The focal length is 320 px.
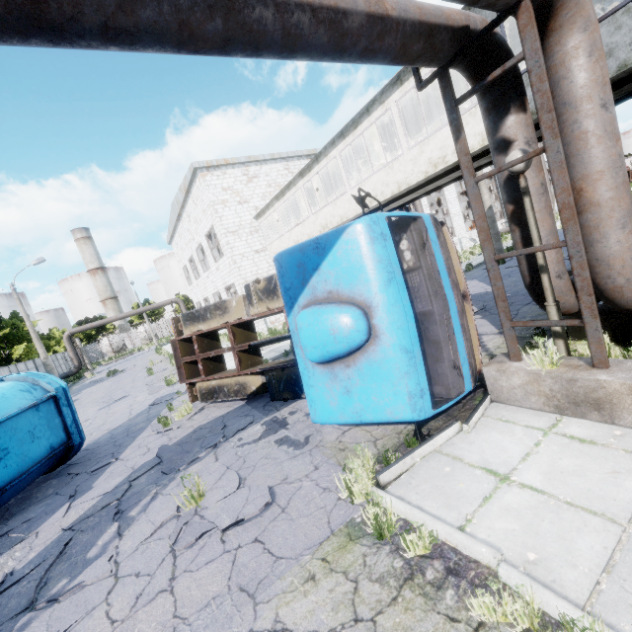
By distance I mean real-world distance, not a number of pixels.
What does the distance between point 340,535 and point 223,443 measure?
3943 millimetres

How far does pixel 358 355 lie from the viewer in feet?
14.2

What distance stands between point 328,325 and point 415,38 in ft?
11.2

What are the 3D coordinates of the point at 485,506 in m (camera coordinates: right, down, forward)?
(1.73, 1.94, 3.23)

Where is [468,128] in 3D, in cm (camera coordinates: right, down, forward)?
(405, -497, 840)

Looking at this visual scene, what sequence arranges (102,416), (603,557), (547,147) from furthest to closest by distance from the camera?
1. (102,416)
2. (547,147)
3. (603,557)

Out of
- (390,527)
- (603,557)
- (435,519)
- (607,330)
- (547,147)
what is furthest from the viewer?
(607,330)

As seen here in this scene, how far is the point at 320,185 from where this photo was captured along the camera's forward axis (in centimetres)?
1930

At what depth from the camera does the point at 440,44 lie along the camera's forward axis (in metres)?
3.76

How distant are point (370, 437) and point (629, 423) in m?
3.16

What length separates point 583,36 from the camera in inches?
144

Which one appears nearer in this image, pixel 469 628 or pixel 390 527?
pixel 469 628

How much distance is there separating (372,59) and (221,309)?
6767mm

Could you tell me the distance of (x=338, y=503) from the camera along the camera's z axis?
12.9ft

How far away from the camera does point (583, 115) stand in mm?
3830

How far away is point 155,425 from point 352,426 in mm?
6642

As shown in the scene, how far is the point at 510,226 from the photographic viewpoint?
16.4 feet

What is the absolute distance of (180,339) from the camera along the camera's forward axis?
9.62 metres

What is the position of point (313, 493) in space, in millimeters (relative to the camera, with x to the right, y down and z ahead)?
(-33, 2397, 4273)

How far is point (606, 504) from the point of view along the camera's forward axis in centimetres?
285

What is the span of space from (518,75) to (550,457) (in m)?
5.01

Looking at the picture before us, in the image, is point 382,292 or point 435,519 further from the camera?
point 382,292
